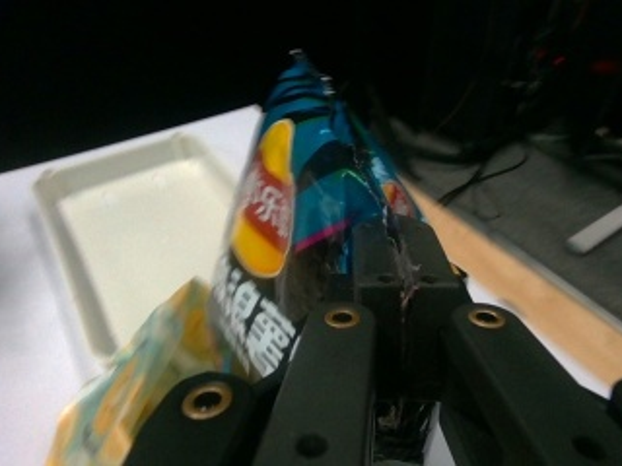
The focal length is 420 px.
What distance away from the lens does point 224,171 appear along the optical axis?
21.59 inches

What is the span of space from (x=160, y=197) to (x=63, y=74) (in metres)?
0.750

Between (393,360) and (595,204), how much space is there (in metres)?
1.737

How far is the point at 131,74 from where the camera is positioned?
1.170 meters

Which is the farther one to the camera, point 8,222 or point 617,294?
point 617,294

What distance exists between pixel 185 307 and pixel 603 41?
1.895m

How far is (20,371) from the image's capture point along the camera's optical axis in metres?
0.387

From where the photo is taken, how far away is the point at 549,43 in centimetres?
163.3

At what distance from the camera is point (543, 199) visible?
4.923 feet

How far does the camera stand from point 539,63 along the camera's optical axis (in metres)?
1.650

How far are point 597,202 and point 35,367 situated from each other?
1.718 m

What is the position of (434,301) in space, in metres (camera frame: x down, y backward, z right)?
(0.013, -0.077, 0.023)

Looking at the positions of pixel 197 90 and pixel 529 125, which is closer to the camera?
pixel 197 90

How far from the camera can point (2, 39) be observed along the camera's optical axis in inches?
39.14

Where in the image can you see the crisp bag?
(311, 216)

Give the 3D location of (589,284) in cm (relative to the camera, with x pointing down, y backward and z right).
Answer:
(15.6, -120.4, 84.4)

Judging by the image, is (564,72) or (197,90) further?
(564,72)

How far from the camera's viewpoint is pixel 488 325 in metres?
0.068
